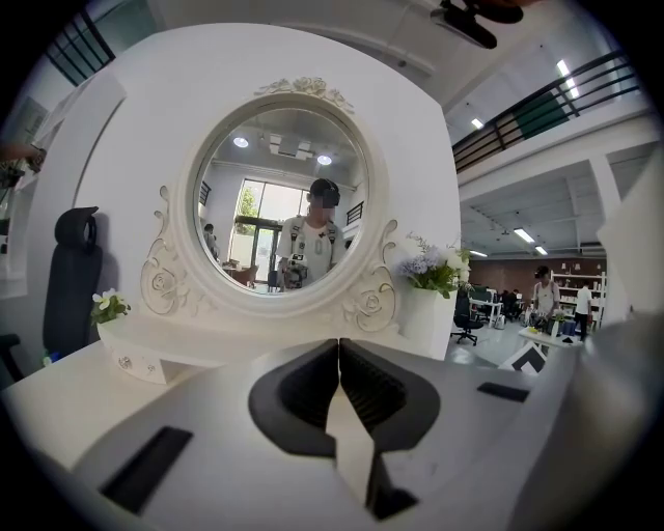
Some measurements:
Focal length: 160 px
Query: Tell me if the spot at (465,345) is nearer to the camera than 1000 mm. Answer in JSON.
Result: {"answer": false}
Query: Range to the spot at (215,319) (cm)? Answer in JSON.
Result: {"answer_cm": 29.4}
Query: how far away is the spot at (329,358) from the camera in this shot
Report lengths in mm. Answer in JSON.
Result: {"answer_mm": 93}
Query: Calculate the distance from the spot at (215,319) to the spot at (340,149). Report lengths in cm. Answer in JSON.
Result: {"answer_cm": 55.8}
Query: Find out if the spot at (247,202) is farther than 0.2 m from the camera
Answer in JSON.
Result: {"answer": true}
